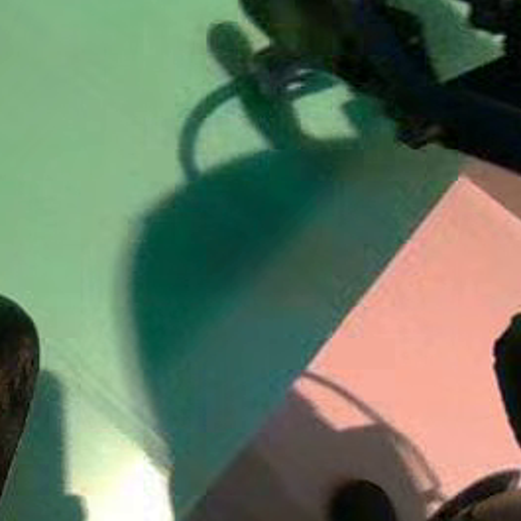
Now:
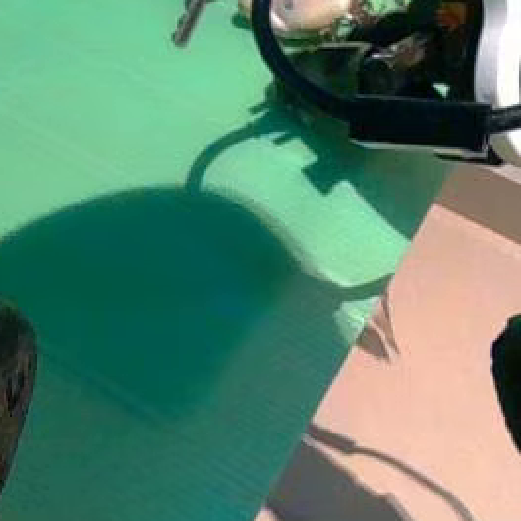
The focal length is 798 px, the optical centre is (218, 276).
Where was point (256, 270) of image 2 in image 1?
[243, 243]
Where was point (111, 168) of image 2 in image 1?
[102, 96]
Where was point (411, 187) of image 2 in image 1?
[427, 179]
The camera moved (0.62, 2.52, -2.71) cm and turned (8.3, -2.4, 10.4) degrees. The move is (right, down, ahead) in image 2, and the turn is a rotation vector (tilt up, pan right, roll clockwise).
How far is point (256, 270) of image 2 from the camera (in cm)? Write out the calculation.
In image 1: (243, 243)
Lens distortion: small
Corrected for the turn = (243, 243) rotated by (-8.3, 2.4, -10.4) degrees = (281, 351)
Shift in y = 351 - 270 = 81 px
Pixels from centre = 351 - 276 = 75 px
Depth = (focal length · move down - pixels from centre · move ahead) / shift = (798 · 2.52 - 75 · (-2.71)) / 81 = (2010.96 - (-203.25)) / 81 = 2214.21 / 81 = 27.3 cm
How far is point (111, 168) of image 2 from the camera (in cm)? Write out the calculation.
In image 1: (102, 96)
Lens distortion: small
Corrected for the turn = (102, 96) rotated by (-8.3, 2.4, -10.4) degrees = (118, 235)
Shift in y = 235 - 168 = 67 px
Pixels from centre = 235 - 276 = -41 px
Depth = (focal length · move down - pixels from centre · move ahead) / shift = (798 · 2.52 - (-41) · (-2.71)) / 67 = (2010.96 - 111.11) / 67 = 1899.85 / 67 = 28.4 cm
